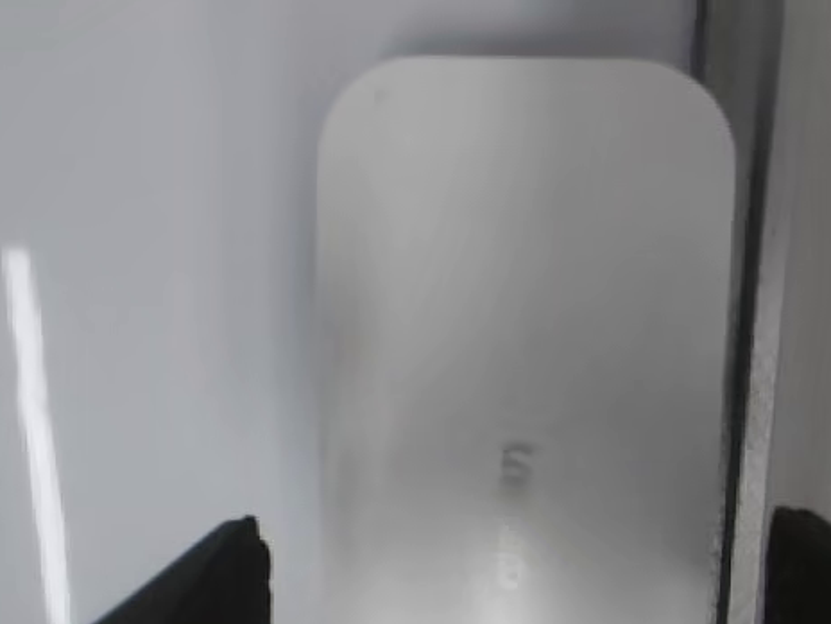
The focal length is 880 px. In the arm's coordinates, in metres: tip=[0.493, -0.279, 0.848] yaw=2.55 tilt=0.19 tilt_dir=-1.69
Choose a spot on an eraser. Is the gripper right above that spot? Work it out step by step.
Eraser: at (522, 442)
Going straight down, the gripper lands at: (522, 511)
Offset right in the image ≈ -0.001 m
Offset up in the image ≈ 0.012 m
Image right, in the arm's axes = (cos(yaw), sin(yaw)) = (cos(2.55), sin(2.55)) = (-0.830, 0.558)
Image up, in the arm's axes = (-sin(yaw), cos(yaw)) = (-0.558, -0.830)
Move = offset right * image right + offset up * image up = -0.001 * (-0.830, 0.558) + 0.012 * (-0.558, -0.830) = (-0.006, -0.011) m
Goal = tip + move = (0.493, -0.279) + (-0.006, -0.011) = (0.487, -0.290) m
Distance to move = sqrt((-0.006)^2 + (-0.011)^2) = 0.013 m
Lined up (within 0.02 m)? 0.013 < 0.02, so yes
